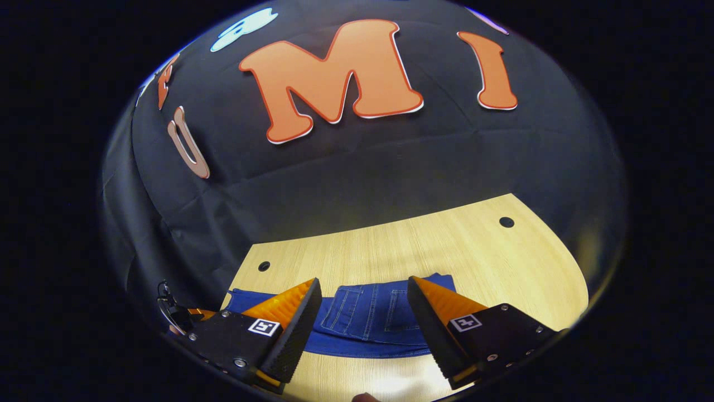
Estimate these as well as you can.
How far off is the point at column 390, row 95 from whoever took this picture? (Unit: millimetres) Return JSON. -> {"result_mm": 296}
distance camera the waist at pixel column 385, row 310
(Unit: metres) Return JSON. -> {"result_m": 0.315}
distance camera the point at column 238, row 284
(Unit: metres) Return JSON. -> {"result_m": 0.493}
